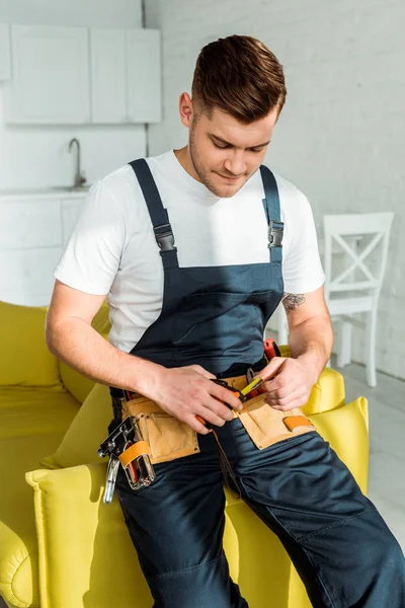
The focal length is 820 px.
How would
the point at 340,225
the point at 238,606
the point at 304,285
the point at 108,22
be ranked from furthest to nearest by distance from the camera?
the point at 108,22, the point at 340,225, the point at 304,285, the point at 238,606

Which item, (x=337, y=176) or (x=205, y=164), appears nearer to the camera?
(x=205, y=164)

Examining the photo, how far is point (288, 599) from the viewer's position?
1.76 meters

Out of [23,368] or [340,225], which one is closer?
[23,368]

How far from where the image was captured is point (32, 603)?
5.49 feet

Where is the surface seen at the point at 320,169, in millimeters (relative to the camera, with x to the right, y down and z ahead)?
(700, -796, 4883)

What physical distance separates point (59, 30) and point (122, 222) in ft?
15.7

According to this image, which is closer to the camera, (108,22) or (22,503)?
(22,503)

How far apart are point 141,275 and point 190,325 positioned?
0.48 feet

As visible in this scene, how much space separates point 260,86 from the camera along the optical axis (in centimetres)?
152

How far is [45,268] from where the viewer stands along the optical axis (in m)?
5.90

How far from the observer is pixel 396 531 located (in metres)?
2.63

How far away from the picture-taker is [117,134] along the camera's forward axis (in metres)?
6.78

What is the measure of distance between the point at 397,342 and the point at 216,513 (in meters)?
3.08

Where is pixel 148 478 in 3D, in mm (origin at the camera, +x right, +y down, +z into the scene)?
(-101, 326, 1535)

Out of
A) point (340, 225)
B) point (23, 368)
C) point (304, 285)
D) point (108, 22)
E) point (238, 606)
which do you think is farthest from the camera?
point (108, 22)

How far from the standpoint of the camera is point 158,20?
21.6ft

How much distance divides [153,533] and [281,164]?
408cm

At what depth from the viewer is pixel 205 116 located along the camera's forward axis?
1572 mm

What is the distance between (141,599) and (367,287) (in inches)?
114

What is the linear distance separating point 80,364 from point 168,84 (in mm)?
5212

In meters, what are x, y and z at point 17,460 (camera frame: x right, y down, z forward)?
(-0.49, 0.42, 2.20)

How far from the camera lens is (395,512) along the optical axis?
9.20 feet
